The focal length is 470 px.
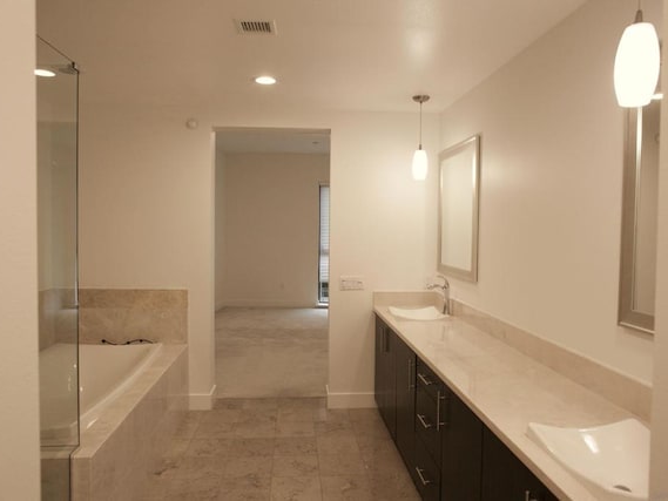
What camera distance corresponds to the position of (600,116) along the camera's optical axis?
189 centimetres

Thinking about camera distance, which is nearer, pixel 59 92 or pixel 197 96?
pixel 59 92

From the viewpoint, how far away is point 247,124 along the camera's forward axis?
3.82 meters

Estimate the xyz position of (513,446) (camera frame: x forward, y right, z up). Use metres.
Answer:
(1.38, 0.53, -0.58)

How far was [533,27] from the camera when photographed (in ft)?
7.35

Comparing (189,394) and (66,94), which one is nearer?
(66,94)

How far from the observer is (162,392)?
3.11m

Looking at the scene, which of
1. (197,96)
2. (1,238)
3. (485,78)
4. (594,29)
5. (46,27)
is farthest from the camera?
(197,96)

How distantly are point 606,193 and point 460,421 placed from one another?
1.10m

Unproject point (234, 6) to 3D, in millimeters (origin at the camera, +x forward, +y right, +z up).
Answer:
(2142, -457, 1120)

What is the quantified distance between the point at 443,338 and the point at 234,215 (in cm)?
640

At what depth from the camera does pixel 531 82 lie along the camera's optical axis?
96.1 inches

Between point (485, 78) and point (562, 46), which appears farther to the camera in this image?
point (485, 78)

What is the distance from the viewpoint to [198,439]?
10.9ft

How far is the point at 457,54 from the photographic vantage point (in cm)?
263

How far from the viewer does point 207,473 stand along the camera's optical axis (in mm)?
2851

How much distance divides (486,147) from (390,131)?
3.52 feet

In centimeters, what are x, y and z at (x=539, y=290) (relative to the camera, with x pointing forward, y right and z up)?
(236, 105, -20)

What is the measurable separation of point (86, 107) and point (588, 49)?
11.7ft

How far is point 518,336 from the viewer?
253cm

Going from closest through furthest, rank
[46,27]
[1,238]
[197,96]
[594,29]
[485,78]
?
[1,238] < [594,29] < [46,27] < [485,78] < [197,96]

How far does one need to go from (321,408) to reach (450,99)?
2.70m

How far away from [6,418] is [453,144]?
3.24 meters
